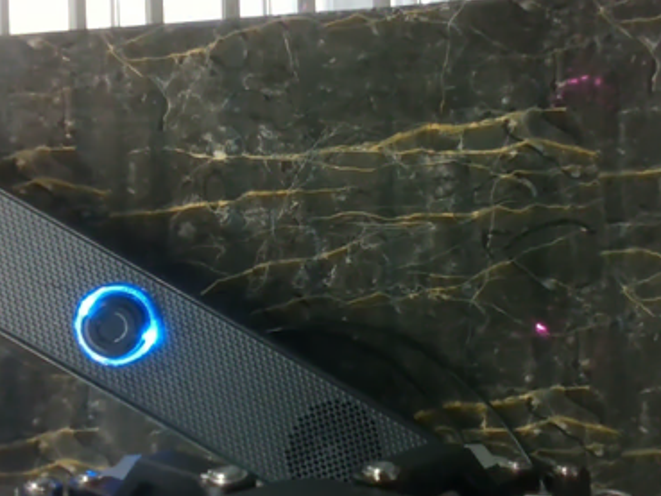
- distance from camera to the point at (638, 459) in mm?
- 427 mm
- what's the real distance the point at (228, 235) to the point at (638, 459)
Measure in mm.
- 243 mm
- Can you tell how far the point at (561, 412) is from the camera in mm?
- 426 mm
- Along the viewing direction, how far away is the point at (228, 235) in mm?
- 418 mm
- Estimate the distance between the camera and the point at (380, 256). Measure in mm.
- 420 mm
